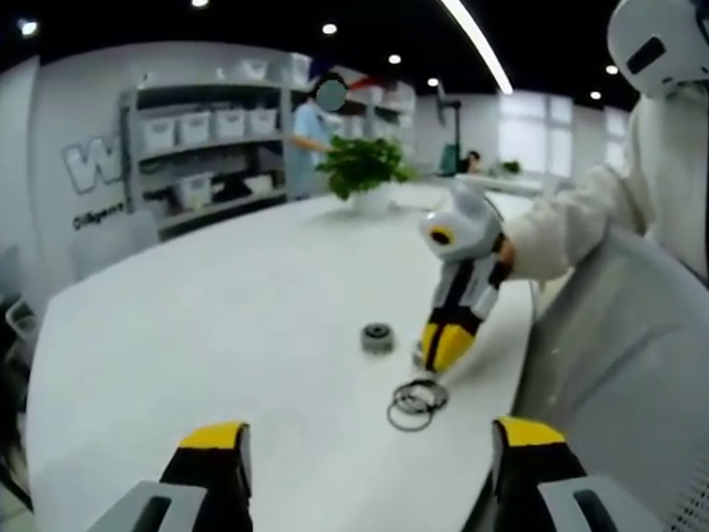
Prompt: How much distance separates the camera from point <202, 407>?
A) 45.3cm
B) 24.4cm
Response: B

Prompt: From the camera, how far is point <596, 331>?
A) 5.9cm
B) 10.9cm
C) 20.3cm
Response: C

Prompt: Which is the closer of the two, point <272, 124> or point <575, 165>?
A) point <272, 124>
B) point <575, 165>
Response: A

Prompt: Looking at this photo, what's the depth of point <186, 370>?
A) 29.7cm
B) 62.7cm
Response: A

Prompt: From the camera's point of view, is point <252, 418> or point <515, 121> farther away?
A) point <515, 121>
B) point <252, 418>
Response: A

